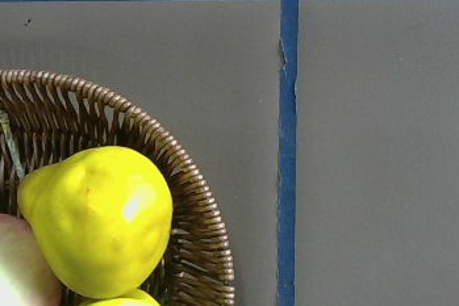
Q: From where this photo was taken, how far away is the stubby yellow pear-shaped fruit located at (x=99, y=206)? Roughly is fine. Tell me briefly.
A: The depth of the stubby yellow pear-shaped fruit located at (x=99, y=206) is 0.28m.
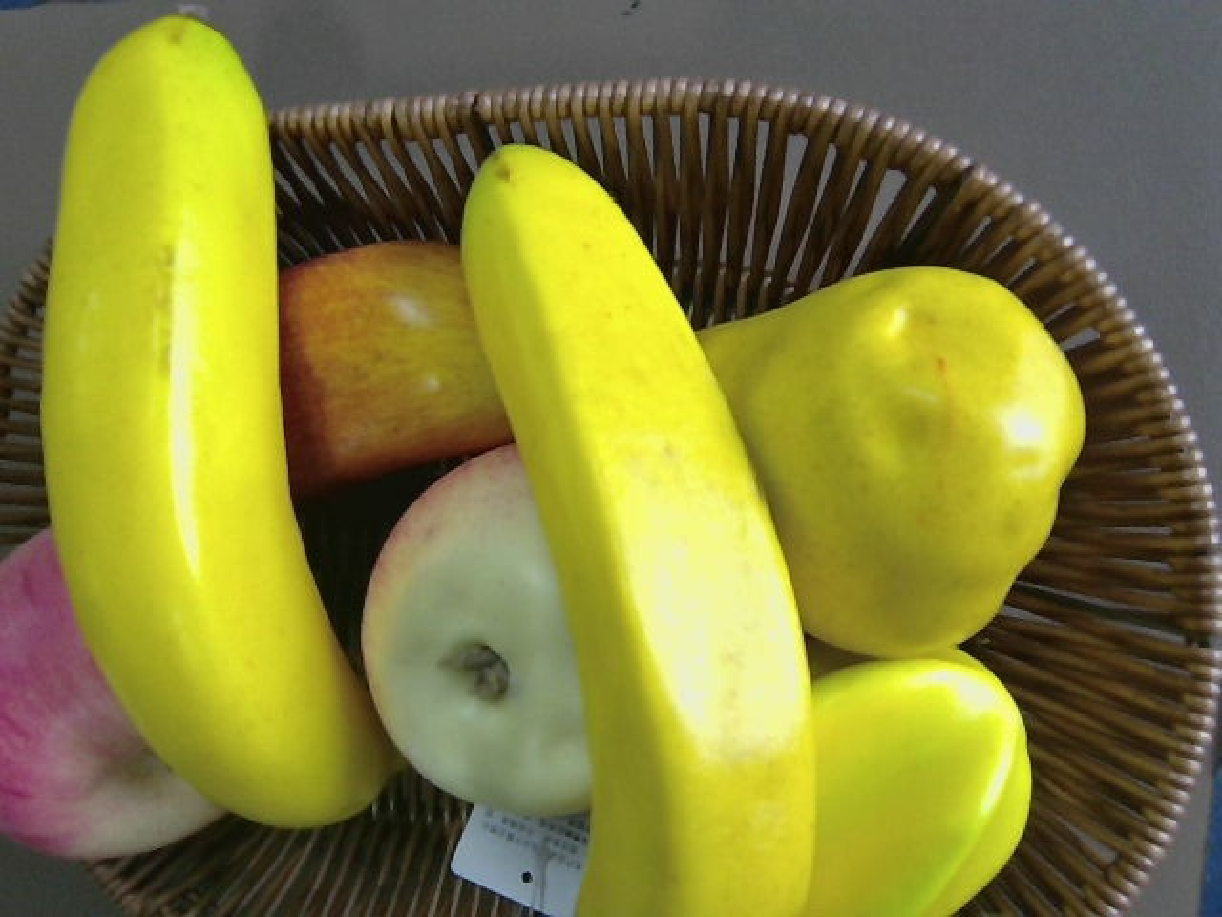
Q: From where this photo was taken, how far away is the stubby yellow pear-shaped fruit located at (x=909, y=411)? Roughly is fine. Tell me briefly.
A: The depth of the stubby yellow pear-shaped fruit located at (x=909, y=411) is 0.15m.
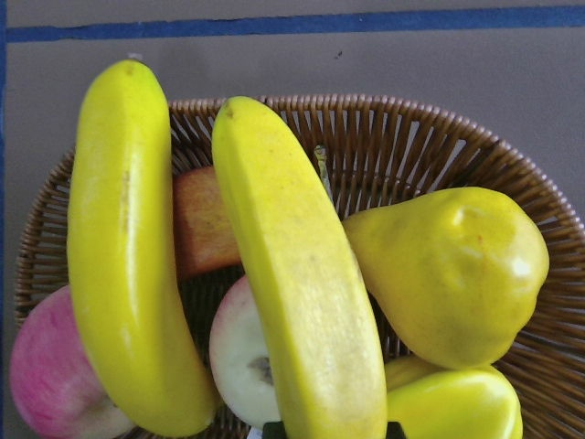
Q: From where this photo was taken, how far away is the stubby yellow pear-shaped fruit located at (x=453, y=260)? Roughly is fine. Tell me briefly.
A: The depth of the stubby yellow pear-shaped fruit located at (x=453, y=260) is 0.15m.
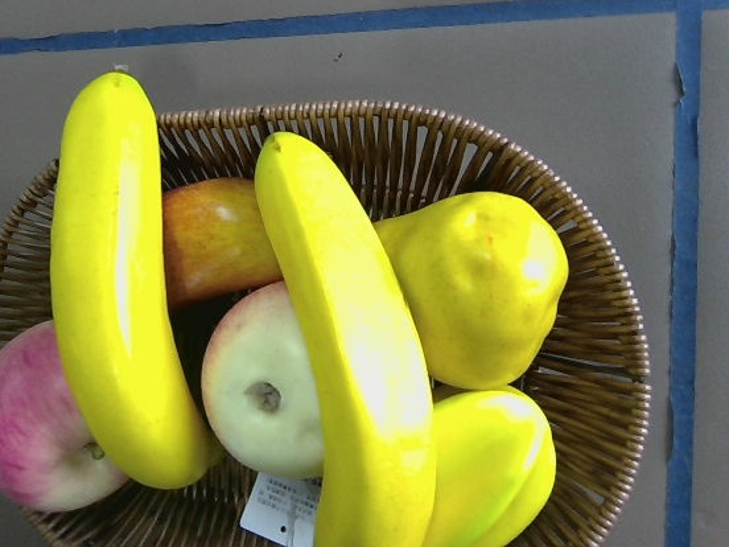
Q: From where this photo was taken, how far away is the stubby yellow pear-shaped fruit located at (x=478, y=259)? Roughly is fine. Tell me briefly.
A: The depth of the stubby yellow pear-shaped fruit located at (x=478, y=259) is 0.21m.
